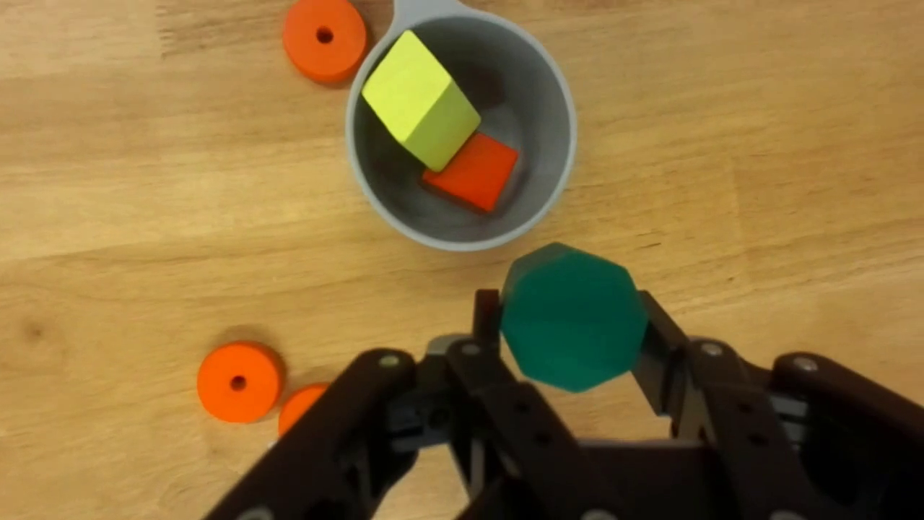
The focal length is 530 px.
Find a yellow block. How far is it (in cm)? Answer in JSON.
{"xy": [424, 110], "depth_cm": 18.3}
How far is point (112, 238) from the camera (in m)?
0.24
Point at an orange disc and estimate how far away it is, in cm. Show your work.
Location: (239, 381)
Endpoints: (197, 382), (282, 382)
Apparent span = 282 - 197 = 85 px
Physical span ≈ 3.7 cm
Depth = focal length * physical span / apparent span = 530 * 3.7 / 85 = 23.1 cm
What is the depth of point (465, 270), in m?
0.26
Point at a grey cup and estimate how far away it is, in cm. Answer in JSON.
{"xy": [495, 60], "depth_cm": 22.1}
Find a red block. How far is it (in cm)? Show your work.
Location: (473, 178)
Endpoints: (454, 199), (486, 135)
Apparent span = sqrt((486 - 454)^2 + (199 - 135)^2) = 72 px
Physical span ≈ 3.0 cm
Depth = focal length * physical span / apparent span = 530 * 3.0 / 72 = 22.1 cm
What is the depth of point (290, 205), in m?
0.24
